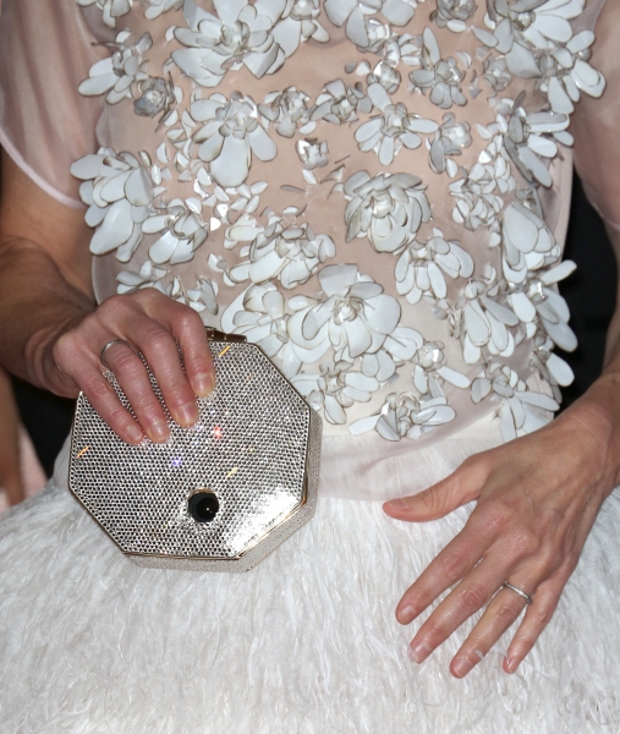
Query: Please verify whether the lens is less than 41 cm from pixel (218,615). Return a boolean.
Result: false
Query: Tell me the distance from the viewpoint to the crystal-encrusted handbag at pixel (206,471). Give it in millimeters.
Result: roughly 787 mm
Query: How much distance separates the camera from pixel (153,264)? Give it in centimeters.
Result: roughly 90.6 cm
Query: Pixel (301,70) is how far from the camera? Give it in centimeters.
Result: roughly 88.4 cm
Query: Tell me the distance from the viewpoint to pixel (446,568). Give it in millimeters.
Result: roughly 805 mm
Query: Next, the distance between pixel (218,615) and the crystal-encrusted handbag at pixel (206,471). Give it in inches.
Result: roughly 3.2 in
